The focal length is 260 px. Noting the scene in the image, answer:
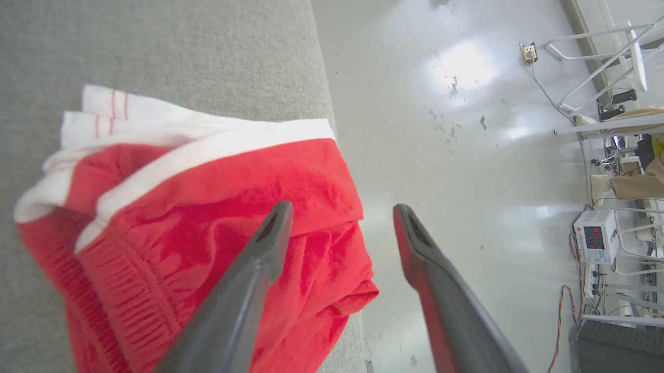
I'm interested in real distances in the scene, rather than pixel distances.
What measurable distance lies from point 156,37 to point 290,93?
8.2 cm

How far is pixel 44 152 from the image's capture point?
0.101 m

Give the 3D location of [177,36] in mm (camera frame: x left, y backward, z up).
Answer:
(86, -140, 83)

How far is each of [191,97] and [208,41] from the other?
0.126ft

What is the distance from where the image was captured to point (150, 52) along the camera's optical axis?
0.427 ft

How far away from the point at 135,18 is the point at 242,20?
0.062 metres

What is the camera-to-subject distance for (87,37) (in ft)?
0.376

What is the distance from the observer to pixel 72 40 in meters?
0.111

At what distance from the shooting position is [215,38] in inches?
6.04

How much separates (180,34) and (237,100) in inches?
1.80

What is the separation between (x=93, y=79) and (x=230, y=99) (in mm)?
63

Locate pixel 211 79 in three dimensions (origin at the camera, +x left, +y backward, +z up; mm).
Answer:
(70, -148, 62)

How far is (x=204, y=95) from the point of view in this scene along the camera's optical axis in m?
0.144

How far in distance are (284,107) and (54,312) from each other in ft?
0.505

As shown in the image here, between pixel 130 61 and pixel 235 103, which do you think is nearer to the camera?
pixel 130 61

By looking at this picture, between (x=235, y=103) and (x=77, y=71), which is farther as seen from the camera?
(x=235, y=103)

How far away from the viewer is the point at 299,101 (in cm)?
18.5

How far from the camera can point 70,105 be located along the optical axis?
0.108 metres

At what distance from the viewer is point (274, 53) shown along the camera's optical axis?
0.588ft

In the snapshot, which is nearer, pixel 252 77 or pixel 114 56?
pixel 114 56

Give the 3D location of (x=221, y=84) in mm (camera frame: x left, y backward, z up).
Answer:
(66, -152, 60)
